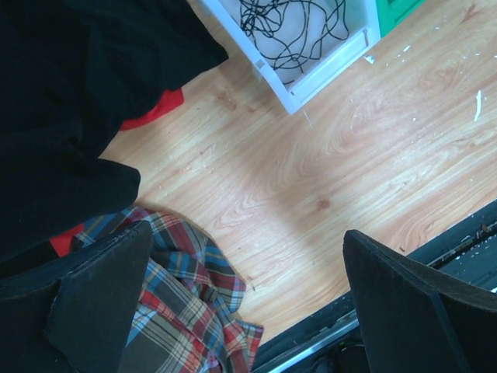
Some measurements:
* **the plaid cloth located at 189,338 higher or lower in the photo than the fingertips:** Lower.
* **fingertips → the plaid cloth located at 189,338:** 26.6 cm.
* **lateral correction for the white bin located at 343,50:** Right.
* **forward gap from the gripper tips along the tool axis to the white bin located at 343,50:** 23.7 cm.
